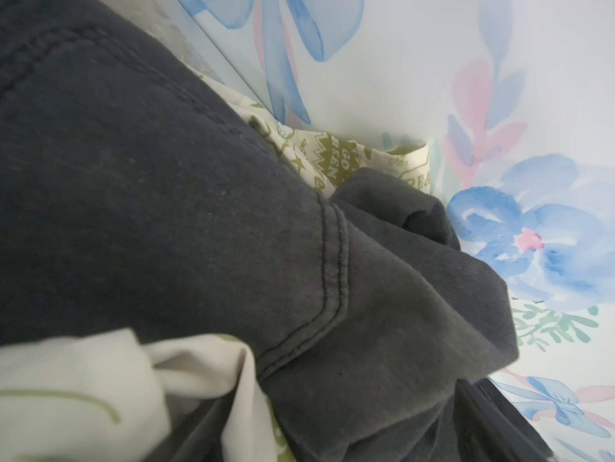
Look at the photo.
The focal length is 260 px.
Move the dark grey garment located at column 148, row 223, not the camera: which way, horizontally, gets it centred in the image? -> Right
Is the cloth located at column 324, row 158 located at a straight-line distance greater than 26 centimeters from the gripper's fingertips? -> No
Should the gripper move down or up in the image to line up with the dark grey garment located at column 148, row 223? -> Up
